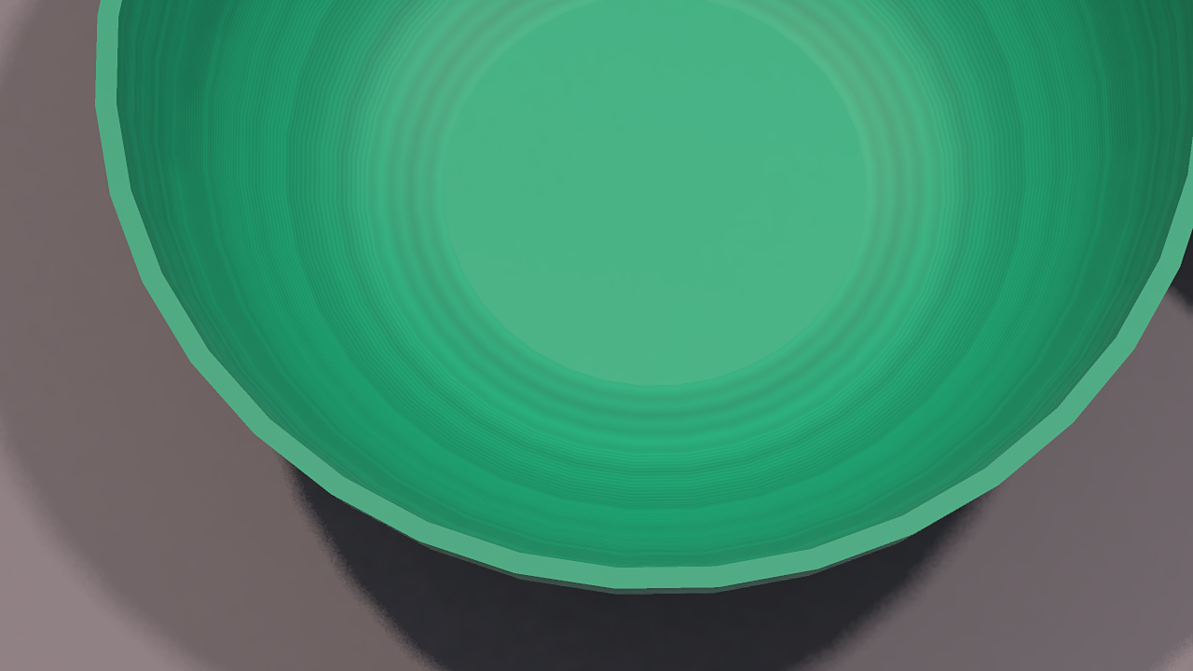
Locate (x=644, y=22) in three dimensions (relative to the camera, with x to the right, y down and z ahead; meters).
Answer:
(0.007, -0.048, 0.755)

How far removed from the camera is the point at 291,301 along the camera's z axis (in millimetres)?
724

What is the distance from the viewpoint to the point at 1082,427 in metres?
0.736

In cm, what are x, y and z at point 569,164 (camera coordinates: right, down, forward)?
(-0.4, -2.6, 74.7)

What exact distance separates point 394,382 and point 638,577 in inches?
2.77

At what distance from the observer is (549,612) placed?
2.383 ft

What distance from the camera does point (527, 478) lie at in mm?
720

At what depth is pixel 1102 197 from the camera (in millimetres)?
719

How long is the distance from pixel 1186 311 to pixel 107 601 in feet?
0.547

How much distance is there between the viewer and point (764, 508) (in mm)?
713

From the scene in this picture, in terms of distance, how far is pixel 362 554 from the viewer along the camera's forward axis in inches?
28.73

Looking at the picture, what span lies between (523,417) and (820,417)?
4.4cm

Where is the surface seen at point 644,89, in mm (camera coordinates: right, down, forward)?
(7, -37, 751)

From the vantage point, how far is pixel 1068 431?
736mm

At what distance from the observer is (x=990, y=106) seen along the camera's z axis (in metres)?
0.741

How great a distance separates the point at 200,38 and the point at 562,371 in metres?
0.073

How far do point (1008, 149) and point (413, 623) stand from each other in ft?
0.372
